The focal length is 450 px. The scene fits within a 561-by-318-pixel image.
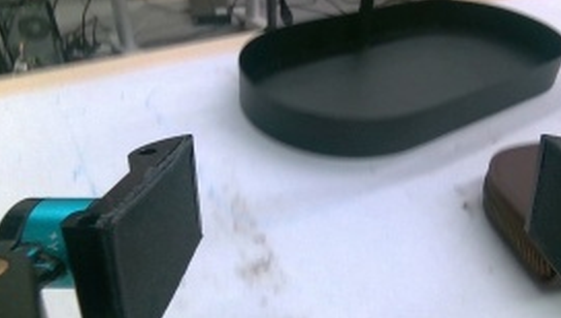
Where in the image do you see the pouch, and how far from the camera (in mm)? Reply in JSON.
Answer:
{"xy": [508, 188], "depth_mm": 211}

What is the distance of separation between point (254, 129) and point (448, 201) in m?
0.132

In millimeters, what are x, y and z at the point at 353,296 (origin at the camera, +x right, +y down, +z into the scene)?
(33, 61, 196)

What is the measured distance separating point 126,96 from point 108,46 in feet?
5.418

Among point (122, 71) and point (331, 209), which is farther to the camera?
point (122, 71)

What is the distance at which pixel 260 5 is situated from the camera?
6.868 feet

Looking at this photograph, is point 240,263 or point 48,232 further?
point 240,263

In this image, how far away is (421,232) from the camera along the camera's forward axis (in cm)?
22.6

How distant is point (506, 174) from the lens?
22.0 centimetres

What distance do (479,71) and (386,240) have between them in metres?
0.229

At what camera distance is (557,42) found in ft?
1.207

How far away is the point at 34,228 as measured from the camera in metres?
0.082

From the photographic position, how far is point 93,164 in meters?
0.272

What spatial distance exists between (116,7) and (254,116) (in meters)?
1.577

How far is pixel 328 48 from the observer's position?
15.56 inches

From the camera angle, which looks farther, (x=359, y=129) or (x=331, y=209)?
(x=359, y=129)

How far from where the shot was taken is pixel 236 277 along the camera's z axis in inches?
8.08

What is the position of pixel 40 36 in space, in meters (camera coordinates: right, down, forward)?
(-0.730, -0.376, 1.440)
